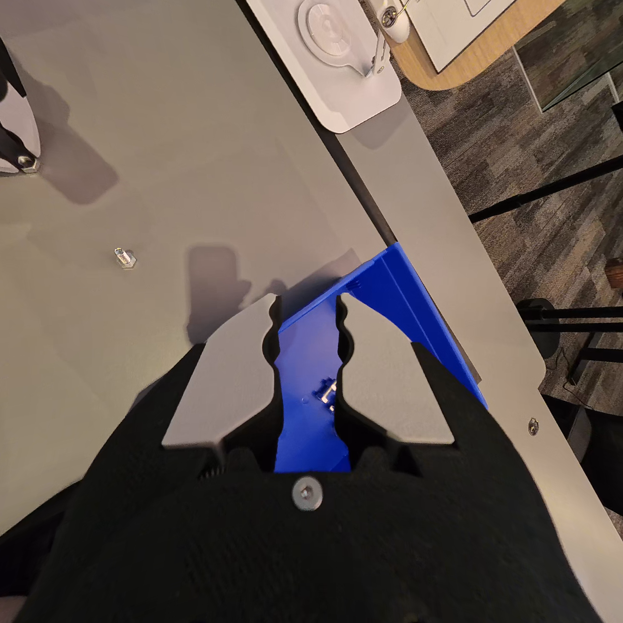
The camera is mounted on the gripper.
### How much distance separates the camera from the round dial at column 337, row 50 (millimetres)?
About 342 mm from the camera.

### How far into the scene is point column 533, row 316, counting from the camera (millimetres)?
That's 726 mm.

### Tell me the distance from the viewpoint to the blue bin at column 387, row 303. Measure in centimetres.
I'd say 30.6 cm.

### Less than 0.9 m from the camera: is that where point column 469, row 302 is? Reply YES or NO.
YES

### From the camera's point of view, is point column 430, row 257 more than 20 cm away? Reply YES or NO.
YES

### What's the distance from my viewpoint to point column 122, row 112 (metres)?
0.254 m from the camera.

